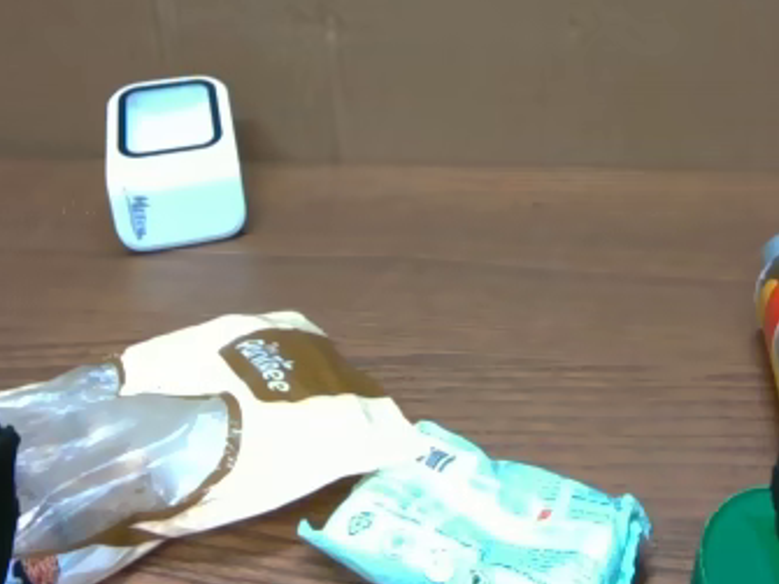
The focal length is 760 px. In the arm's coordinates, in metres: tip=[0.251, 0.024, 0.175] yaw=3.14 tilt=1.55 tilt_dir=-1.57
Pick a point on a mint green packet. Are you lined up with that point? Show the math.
Mint green packet: at (463, 526)
Where the gripper would land if lowered straight down: below the picture
Error right in the picture ≈ 0.011 m
Error up in the picture ≈ 0.125 m
Picture right, in the arm's axes = (cos(yaw), sin(yaw)) = (cos(3.14), sin(3.14)) = (-1.000, 0.002)
Picture up, in the arm's axes = (-sin(yaw), cos(yaw)) = (-0.002, -1.000)
Move = error right * picture right + error up * picture up = 0.011 * (-1.000, 0.002) + 0.125 * (-0.002, -1.000) = (-0.011, -0.125) m
New position = tip + move = (0.251, 0.024) + (-0.011, -0.125) = (0.240, -0.101) m
Distance to move = sqrt((-0.011)^2 + (-0.125)^2) = 0.125 m
Lined up (within 0.02 m)? 0.125 >= 0.02, so no
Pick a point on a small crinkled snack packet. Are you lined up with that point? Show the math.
Small crinkled snack packet: at (184, 433)
Where the gripper would land if lowered straight down: below the picture
Error right in the picture ≈ -0.102 m
Error up in the picture ≈ 0.163 m
Picture right, in the arm's axes = (cos(yaw), sin(yaw)) = (cos(3.14), sin(3.14)) = (-1.000, 0.002)
Picture up, in the arm's axes = (-sin(yaw), cos(yaw)) = (-0.002, -1.000)
Move = error right * picture right + error up * picture up = -0.102 * (-1.000, 0.002) + 0.163 * (-0.002, -1.000) = (0.102, -0.163) m
New position = tip + move = (0.251, 0.024) + (0.102, -0.163) = (0.353, -0.139) m
Distance to move = sqrt(0.102^2 + (-0.163)^2) = 0.192 m
Lined up (within 0.02 m)? 0.192 >= 0.02, so no
